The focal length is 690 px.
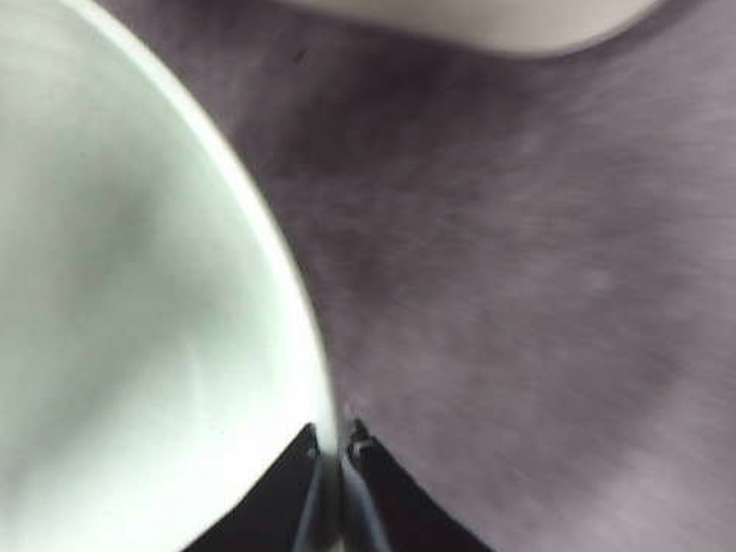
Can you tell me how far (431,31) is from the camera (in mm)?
256

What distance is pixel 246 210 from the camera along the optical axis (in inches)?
5.00

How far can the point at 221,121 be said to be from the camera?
31.0 cm

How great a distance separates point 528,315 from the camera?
0.750 ft

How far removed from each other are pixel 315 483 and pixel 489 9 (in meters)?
0.18

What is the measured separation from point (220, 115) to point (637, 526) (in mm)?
231

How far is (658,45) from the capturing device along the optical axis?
240mm

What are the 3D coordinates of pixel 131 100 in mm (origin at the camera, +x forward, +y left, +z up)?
(151, 52, 38)

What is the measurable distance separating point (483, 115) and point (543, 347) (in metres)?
0.09

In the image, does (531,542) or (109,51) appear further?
(531,542)

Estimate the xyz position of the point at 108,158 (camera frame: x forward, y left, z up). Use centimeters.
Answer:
(16.1, 6.1, 2.8)

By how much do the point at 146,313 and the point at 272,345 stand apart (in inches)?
1.46

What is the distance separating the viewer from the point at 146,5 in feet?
1.13

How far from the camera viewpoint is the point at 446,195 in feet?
0.84

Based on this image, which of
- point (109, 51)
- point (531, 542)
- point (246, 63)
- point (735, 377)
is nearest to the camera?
point (109, 51)

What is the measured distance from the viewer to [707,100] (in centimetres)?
22.7

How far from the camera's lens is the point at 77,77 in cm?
15.4

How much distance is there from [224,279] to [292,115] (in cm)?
15.5

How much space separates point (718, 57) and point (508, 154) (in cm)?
7.0

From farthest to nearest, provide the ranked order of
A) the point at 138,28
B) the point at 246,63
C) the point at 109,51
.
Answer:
1. the point at 138,28
2. the point at 246,63
3. the point at 109,51

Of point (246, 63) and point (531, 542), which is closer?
point (531, 542)

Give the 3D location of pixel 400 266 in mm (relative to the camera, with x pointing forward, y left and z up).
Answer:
(257, -12, 4)

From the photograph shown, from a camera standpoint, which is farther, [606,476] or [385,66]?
[385,66]
